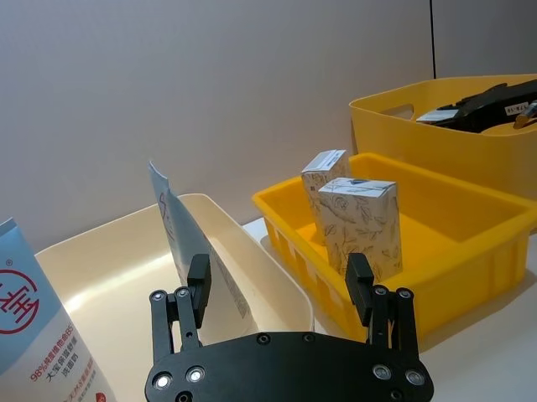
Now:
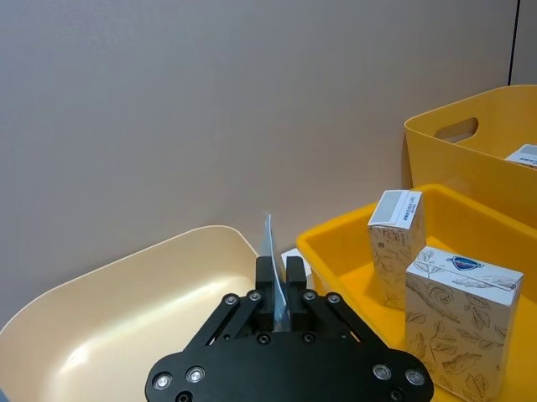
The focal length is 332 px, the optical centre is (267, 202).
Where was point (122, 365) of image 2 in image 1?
[109, 307]
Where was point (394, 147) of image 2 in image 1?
[341, 130]
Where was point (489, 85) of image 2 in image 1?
[419, 77]
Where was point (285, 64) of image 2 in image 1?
[240, 60]
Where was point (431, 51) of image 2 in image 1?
[363, 50]
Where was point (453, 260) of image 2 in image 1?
[352, 180]
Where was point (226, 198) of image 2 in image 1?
[197, 172]
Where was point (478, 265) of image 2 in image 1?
[367, 181]
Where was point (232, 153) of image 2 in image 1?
[200, 133]
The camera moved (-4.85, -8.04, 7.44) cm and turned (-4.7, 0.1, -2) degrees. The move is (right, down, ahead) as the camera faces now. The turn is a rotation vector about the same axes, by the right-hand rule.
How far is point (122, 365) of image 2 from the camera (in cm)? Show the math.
Same point in image 1: (109, 307)
Lens distortion: small
With the camera's turn undone = (109, 307) rotated by (4.7, -0.1, 2) degrees = (109, 272)
Shift in y = 272 - 365 = -93 px
Pixels from centre = 272 - 202 = 70 px
Depth = (focal length × move down - pixels from centre × move ahead) / shift = (332 × (-8.04) - 70 × 7.44) / (-93) = (-2669.28 - 520.8) / (-93) = -3190.08 / (-93) = 34.3 cm
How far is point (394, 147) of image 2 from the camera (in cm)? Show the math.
Same point in image 1: (341, 130)
Lens distortion: small
With the camera's turn undone = (341, 130) rotated by (4.7, -0.1, 2) degrees = (345, 104)
Shift in x = 345 - 394 = -49 px
Pixels from centre = 345 - 267 = 78 px
Depth = (focal length × move right - pixels from centre × move ahead) / shift = (332 × (-4.85) - 78 × 7.44) / (-49) = (-1610.2 - 580.32) / (-49) = -2190.52 / (-49) = 44.7 cm
